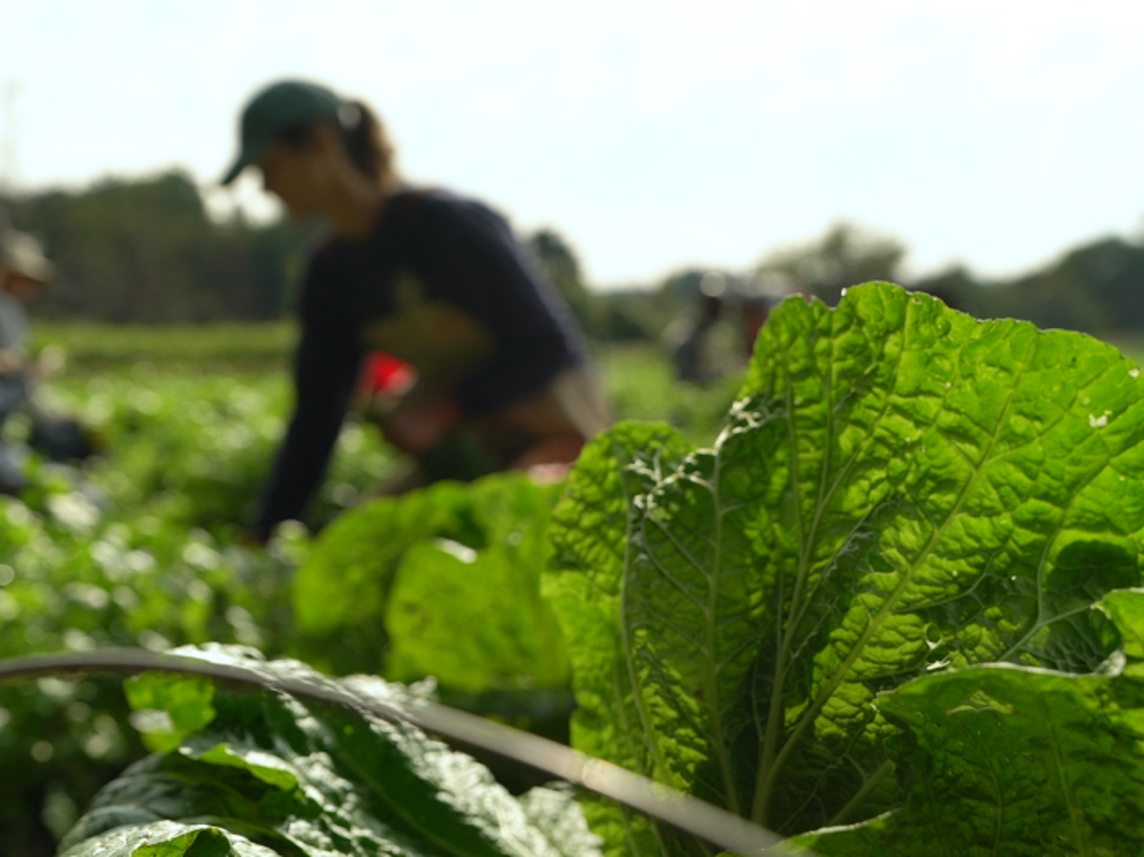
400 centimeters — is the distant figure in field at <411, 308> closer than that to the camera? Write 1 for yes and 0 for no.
1
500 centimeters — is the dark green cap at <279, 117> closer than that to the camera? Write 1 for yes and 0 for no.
1
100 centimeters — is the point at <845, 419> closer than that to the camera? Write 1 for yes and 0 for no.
1
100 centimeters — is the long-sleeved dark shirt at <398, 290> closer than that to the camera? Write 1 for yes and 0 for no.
0
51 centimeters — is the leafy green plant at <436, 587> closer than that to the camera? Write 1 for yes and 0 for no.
0
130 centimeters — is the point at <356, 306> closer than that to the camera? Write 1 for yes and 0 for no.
0
